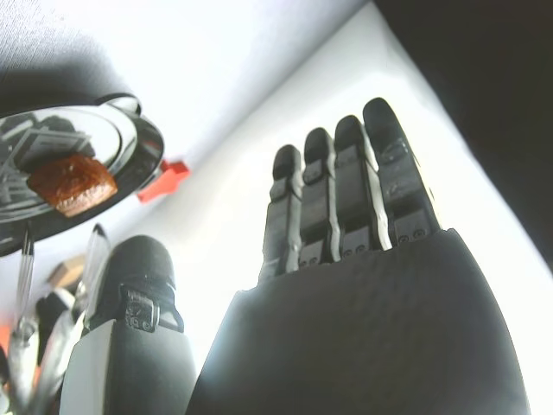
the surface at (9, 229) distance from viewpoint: 0.210 m.
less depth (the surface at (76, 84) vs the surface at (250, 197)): The surface at (76, 84).
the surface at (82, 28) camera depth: 0.133 m.
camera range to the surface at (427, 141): 0.307 m.
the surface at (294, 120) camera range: 0.317 m.
